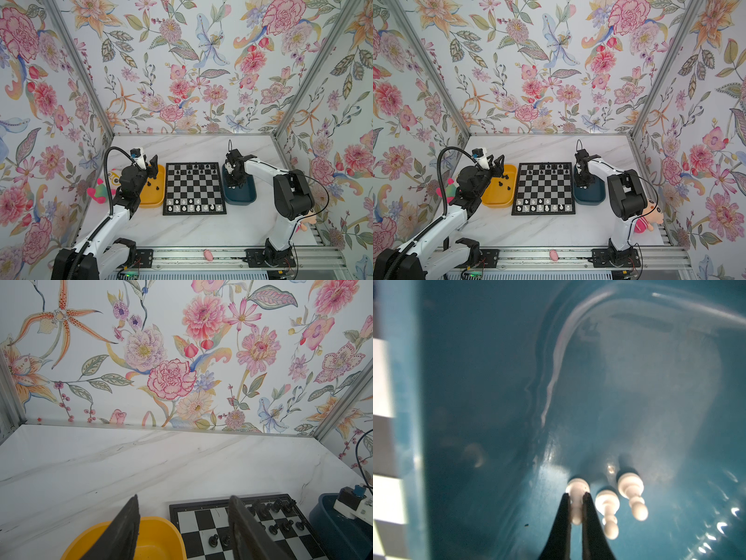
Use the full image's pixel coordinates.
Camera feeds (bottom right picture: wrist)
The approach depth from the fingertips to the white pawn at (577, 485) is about 0.9 cm.
